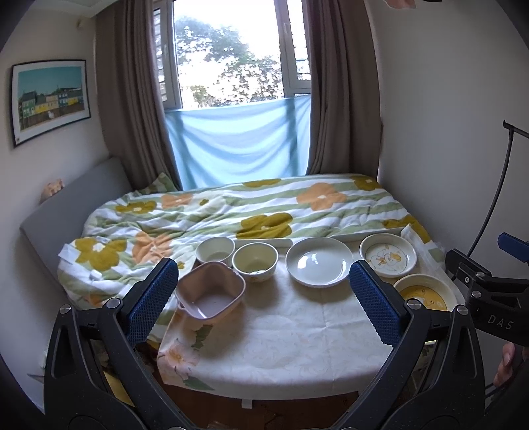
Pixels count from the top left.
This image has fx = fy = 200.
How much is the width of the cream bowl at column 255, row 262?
11.2 centimetres
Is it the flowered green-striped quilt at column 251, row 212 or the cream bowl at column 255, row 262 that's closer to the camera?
The cream bowl
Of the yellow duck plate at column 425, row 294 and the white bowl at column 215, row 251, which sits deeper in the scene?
The white bowl
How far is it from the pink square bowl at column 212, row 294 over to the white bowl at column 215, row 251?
13.9 centimetres
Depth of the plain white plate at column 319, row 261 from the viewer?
52.1 centimetres
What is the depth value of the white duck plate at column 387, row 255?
48.9 centimetres
